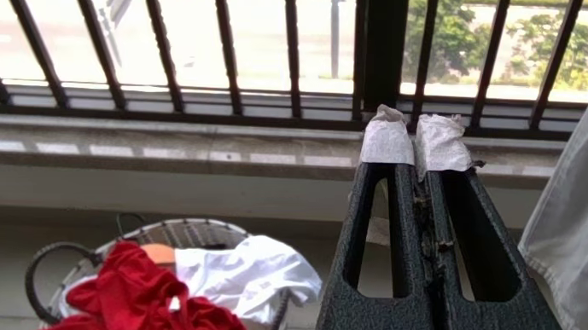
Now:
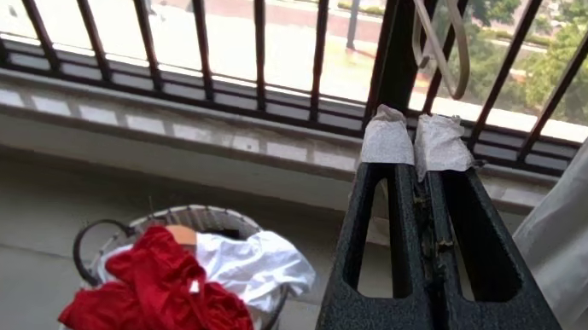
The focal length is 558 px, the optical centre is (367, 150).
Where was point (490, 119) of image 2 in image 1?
[490, 94]
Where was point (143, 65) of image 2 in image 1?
[103, 88]
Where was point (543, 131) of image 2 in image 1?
[549, 99]
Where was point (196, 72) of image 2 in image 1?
[162, 87]
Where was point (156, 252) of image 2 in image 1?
[126, 272]
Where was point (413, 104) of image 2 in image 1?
[404, 83]
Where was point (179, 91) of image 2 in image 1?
[145, 107]
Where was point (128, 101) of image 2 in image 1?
[89, 128]
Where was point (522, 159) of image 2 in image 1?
[535, 126]
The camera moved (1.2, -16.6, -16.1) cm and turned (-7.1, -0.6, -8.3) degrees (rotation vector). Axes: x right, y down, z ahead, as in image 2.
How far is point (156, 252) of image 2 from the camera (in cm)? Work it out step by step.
Same point in image 1: (126, 272)
Lens distortion: small
Without the rotation = (126, 272) rotated by (7.1, 0.6, 8.3) degrees = (127, 166)
Disparity in y = 166 - 252 = -86 px
Pixels from centre = 166 - 150 = 16 px
Depth = (focal length * move down - pixels from centre * move ahead) / disparity = (558 * (-16.6) - 16 * (-16.1)) / (-86) = (-9262.8 - (-257.6)) / (-86) = -9005.2 / (-86) = 104.7 cm
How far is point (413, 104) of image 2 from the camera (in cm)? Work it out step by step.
Same point in image 1: (404, 83)
Lens distortion: small
Without the rotation = (404, 83) rotated by (7.1, 0.6, 8.3) degrees = (425, 18)
Disparity in y = 18 - 104 = -86 px
Pixels from centre = 18 - 150 = -132 px
Depth = (focal length * move down - pixels from centre * move ahead) / disparity = (558 * (-16.6) - (-132) * (-16.1)) / (-86) = (-9262.8 - 2125.2) / (-86) = -11388 / (-86) = 132.4 cm
